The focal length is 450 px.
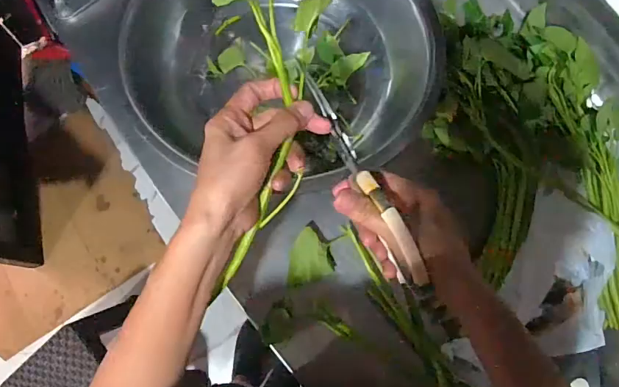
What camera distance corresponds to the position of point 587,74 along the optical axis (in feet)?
2.015

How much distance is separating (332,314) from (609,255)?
1.243 feet

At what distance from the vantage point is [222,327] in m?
1.253

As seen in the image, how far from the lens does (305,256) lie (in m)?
0.543

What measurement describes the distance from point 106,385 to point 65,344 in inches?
24.49

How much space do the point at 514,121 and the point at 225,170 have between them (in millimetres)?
409

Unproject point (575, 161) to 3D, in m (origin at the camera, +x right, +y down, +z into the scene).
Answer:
(0.375, -0.046, 0.555)

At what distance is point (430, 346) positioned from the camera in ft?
1.707

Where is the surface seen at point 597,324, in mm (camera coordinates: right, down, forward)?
(421, 185, 537)

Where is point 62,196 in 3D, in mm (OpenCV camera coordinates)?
(-774, 5, 1266)

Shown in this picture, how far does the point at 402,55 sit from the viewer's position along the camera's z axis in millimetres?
555

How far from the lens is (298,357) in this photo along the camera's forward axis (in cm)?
51.7

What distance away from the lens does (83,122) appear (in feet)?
4.332

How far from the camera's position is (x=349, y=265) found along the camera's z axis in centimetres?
54.5

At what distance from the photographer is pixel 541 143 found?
1.791 feet
